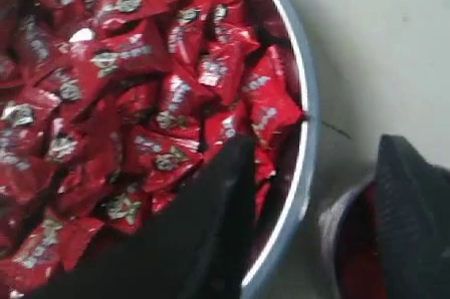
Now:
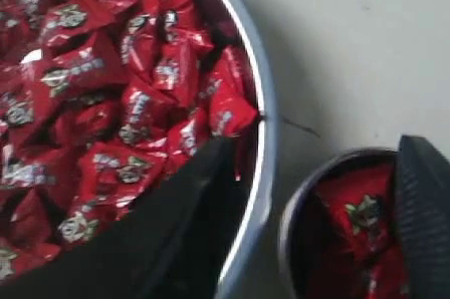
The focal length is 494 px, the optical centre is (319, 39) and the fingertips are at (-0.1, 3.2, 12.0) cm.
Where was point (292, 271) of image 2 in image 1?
[337, 270]
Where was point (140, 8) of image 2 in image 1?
[191, 0]
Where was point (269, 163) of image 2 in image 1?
[310, 162]
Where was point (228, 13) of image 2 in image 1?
[276, 11]
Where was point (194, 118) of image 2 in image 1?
[235, 111]
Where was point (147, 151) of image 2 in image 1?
[182, 138]
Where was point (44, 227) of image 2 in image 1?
[89, 202]
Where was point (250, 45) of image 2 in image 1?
[297, 45]
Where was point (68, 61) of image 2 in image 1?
[117, 45]
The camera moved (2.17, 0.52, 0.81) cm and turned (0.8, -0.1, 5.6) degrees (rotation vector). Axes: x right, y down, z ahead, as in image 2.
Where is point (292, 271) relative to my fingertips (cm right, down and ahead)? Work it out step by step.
In image 1: (337, 270)
Lens distortion: small
Without the rotation = (337, 270) rotated by (-0.8, 0.1, -5.6) degrees = (361, 276)
Parallax in x = 361 − 292 = 69 px
Pixels from centre = 361 − 319 = 42 px
Depth = (focal length × move right − pixels from centre × move ahead) ÷ parallax = (494 × 2.17 − 42 × 0.81) ÷ 69 = (1071.98 − 34.02) ÷ 69 = 1037.96 ÷ 69 = 15.0 cm
Right of the camera = (x − centre x) × depth ÷ focal length = (292 − 319) × 15.0 ÷ 494 = -0.8 cm
Down from the camera = (y − centre y) × depth ÷ focal length = (271 − 39) × 15.0 ÷ 494 = 7.0 cm
Offset = (right, down, depth) − fingertips = (-0.8, 7.0, 15.0) − (-0.1, 3.2, 12.0) = (-0.7, 3.8, 3.0) cm
Is that point where the fingertips would close? no
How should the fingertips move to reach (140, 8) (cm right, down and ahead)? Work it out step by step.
In image 1: (191, 0)
Lens distortion: small
Without the rotation = (191, 0) rotated by (-0.8, 0.1, -5.6) degrees = (189, 20)
Parallax in x = 189 − 140 = 49 px
Pixels from centre = 189 − 319 = -130 px
Depth = (focal length × move right − pixels from centre × move ahead) ÷ parallax = (494 × 2.17 − (-130) × 0.81) ÷ 49 = (1071.98 − (-105.3)) ÷ 49 = 1177.28 ÷ 49 = 24.0 cm
Right of the camera = (x − centre x) × depth ÷ focal length = (140 − 319) × 24.0 ÷ 494 = -8.7 cm
Down from the camera = (y − centre y) × depth ÷ focal length = (8 − 39) × 24.0 ÷ 494 = -1.5 cm
Offset = (right, down, depth) − fingertips = (-8.7, -1.5, 24.0) − (-0.1, 3.2, 12.0) = (-8.6, -4.7, 12.0) cm
Is that point where the fingertips would close? no
